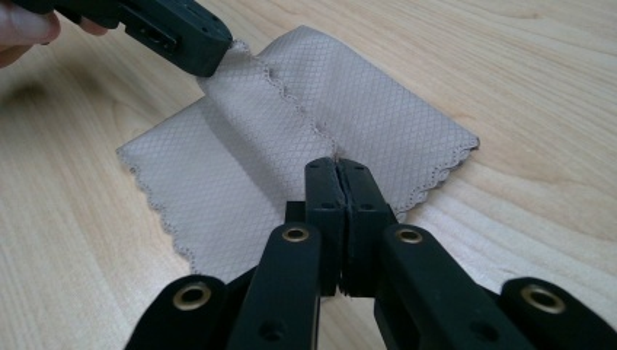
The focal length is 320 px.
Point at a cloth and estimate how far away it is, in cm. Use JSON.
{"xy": [300, 105], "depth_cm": 15.9}
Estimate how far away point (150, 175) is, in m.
0.158
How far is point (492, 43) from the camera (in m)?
0.184
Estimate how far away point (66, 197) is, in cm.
15.7
